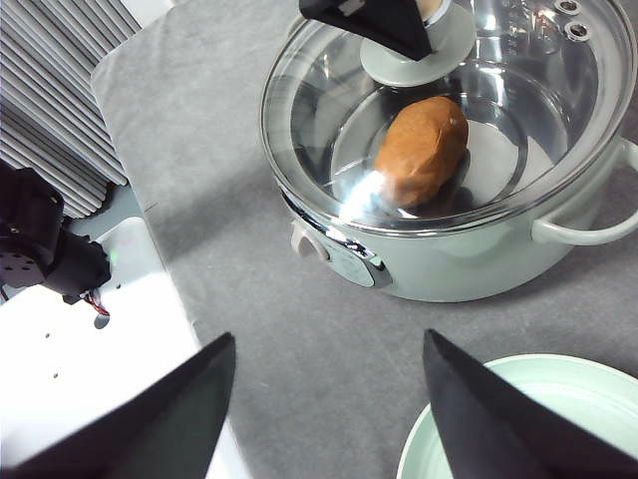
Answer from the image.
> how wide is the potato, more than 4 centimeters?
Yes.
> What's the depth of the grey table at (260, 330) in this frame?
41.3 centimeters.
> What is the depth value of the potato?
32.0 centimeters.
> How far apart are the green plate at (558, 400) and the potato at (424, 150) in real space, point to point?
19.6 centimeters.
